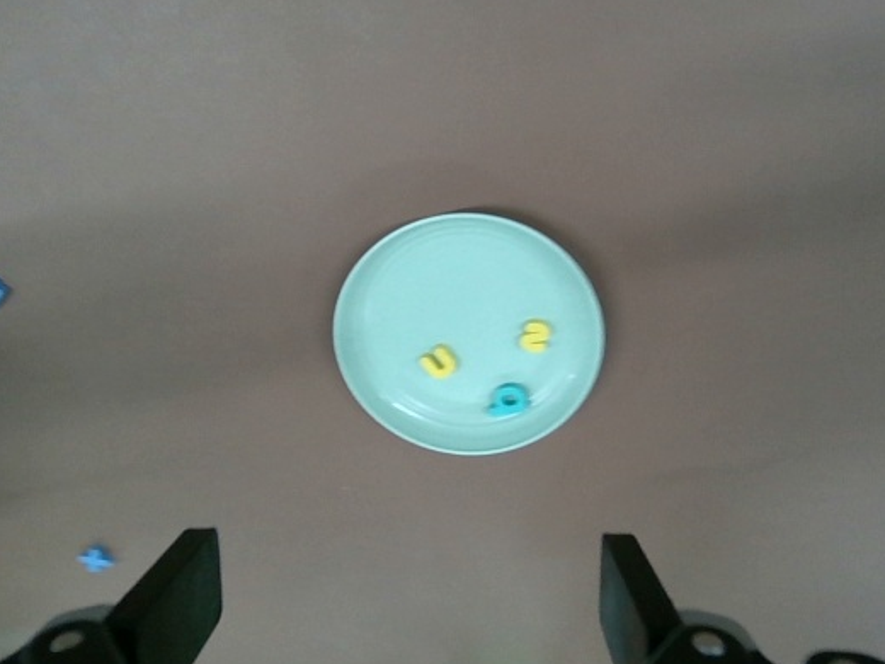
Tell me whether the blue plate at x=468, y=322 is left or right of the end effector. Right
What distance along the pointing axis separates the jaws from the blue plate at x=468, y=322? 341 millimeters
